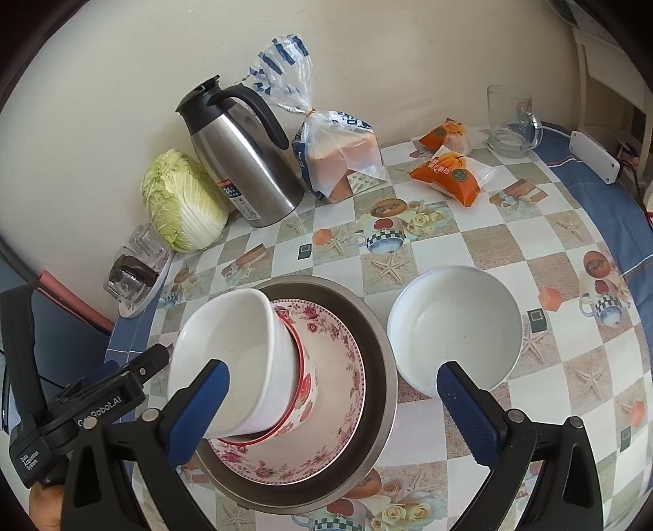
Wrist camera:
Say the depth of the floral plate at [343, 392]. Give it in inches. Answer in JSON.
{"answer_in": 8.0}
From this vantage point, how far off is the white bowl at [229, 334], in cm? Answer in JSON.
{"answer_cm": 19.2}
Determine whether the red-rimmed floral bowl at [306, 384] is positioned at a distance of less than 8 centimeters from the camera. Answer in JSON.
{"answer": false}
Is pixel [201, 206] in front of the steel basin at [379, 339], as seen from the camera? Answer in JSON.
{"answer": false}
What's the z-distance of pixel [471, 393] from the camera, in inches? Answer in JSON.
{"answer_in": 3.0}
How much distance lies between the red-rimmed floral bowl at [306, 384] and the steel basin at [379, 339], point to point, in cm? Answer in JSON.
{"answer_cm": 6.6}
